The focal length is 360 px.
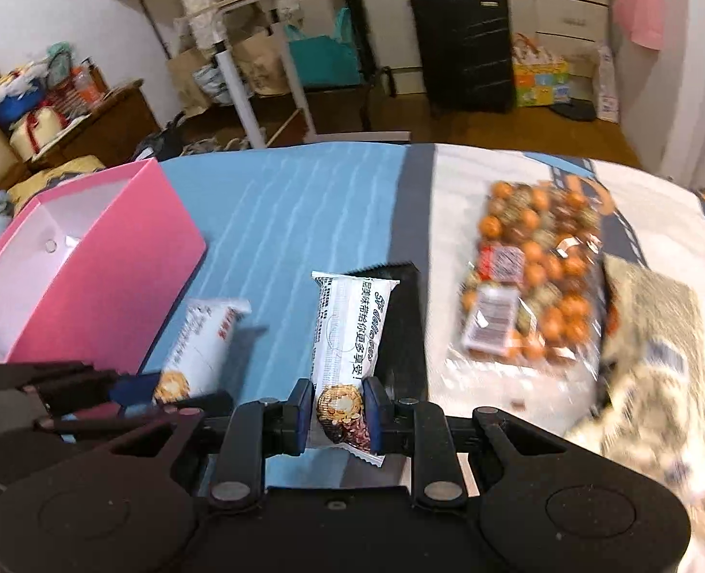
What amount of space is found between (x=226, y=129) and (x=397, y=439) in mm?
1712

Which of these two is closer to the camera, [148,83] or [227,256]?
[227,256]

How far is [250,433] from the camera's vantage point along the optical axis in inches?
3.00

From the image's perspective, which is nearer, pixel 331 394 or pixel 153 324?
pixel 331 394

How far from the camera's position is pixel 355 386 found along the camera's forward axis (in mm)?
140

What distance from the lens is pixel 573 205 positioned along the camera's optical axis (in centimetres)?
22.3

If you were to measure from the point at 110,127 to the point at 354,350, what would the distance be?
1219 mm

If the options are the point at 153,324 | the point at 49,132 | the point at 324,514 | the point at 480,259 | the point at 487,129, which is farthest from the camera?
the point at 487,129

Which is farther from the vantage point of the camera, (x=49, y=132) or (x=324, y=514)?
(x=49, y=132)

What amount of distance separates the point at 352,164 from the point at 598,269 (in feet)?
0.867

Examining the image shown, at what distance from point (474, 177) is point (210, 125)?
160.6cm

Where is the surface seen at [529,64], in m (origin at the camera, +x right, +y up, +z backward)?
(0.711, 0.890, -1.109)

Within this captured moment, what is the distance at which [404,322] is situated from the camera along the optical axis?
22.6cm

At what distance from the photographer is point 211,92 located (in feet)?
4.372

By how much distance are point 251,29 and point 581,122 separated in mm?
1406

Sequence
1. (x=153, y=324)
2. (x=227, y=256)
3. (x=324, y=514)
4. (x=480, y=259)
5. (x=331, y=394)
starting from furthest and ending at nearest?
1. (x=227, y=256)
2. (x=153, y=324)
3. (x=480, y=259)
4. (x=331, y=394)
5. (x=324, y=514)

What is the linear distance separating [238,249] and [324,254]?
0.088 m

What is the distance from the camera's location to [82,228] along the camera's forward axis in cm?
37.2

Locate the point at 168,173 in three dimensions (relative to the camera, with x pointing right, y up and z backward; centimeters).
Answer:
(-26.9, 17.1, -46.6)

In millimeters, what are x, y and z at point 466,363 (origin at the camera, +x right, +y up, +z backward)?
(70, -46, -209)

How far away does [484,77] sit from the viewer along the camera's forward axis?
3.688 ft

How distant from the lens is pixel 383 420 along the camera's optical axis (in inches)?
3.97

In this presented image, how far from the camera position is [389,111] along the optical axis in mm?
1366
